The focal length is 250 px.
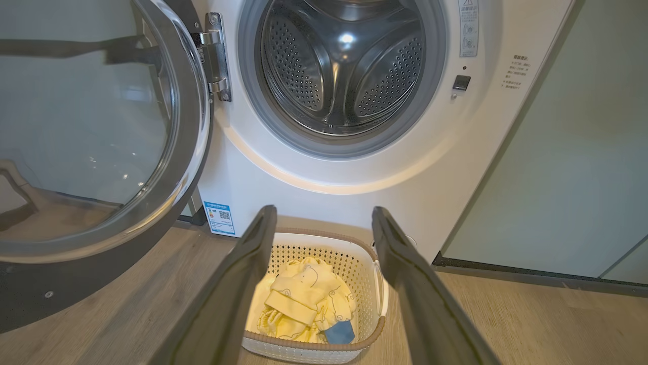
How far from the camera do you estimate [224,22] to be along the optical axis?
381 millimetres

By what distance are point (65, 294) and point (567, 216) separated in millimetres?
821

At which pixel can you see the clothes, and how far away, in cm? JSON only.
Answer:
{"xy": [304, 299], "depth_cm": 47.1}

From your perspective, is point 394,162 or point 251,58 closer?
point 251,58

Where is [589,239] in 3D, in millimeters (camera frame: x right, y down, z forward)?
(589, 132, 518)

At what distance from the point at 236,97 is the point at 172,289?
1.587ft

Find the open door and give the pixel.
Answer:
(96,127)

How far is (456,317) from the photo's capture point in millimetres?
55

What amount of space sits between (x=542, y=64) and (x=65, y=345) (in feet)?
3.274

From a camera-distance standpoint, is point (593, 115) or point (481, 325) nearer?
point (593, 115)

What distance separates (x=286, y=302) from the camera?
47.3 centimetres

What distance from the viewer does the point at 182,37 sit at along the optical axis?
253 mm

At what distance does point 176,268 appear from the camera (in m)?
0.638

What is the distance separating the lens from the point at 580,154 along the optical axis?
0.407m

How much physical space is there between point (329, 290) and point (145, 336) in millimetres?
400

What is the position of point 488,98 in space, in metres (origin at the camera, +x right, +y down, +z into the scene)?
(0.255, -0.125, 0.375)

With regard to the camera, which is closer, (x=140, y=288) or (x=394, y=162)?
(x=394, y=162)

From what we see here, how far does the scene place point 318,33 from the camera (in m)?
0.429

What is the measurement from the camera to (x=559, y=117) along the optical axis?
0.377 metres
